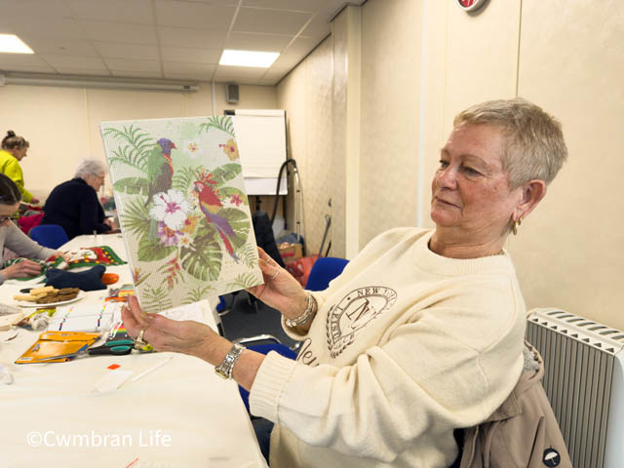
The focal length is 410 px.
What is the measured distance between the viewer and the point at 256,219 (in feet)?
11.9

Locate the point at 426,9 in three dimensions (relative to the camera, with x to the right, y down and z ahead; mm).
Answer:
(756, -1484, 2727)

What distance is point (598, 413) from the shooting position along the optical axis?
1.41m

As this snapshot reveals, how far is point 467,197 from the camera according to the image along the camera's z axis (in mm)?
950

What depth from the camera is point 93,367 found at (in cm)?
126

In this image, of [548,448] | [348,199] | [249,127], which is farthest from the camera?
[249,127]

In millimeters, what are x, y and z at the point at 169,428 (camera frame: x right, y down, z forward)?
(-334, 455, 966)

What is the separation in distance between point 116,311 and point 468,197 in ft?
4.48

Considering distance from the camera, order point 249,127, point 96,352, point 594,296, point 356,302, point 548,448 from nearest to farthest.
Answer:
1. point 548,448
2. point 356,302
3. point 96,352
4. point 594,296
5. point 249,127

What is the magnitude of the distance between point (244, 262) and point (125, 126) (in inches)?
14.6

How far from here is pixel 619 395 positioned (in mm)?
1348

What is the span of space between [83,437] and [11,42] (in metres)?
5.20

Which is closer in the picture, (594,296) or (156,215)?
(156,215)

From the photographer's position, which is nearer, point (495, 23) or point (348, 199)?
point (495, 23)

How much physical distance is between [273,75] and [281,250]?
8.90 ft

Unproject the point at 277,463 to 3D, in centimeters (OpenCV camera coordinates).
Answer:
(-9, 60, 108)

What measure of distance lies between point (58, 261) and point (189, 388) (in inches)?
70.1

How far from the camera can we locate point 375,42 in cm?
348

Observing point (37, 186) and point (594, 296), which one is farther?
point (37, 186)

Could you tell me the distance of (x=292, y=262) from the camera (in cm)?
434

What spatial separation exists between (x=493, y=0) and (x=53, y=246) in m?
3.63

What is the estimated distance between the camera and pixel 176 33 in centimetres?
423

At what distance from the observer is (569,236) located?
1746mm
